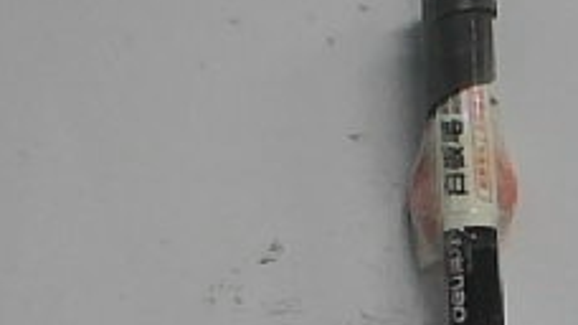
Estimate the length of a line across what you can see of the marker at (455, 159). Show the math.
Physical size ≈ 2.3 cm
Opposite edges: (419, 159), (505, 159)
Size in pixels = 505 − 419 = 86 px
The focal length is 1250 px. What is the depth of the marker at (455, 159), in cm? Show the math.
Depth = focal length × physical size ÷ size in pixels = 1250 × 2.3 ÷ 86 = 33.4 cm
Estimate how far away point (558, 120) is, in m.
0.35
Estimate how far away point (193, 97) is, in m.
0.36
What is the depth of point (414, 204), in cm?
34.1
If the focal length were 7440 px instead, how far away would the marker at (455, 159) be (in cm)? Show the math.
Depth = focal length × physical size ÷ size in pixels = 7440 × 2.3 ÷ 86 = 199.0 cm
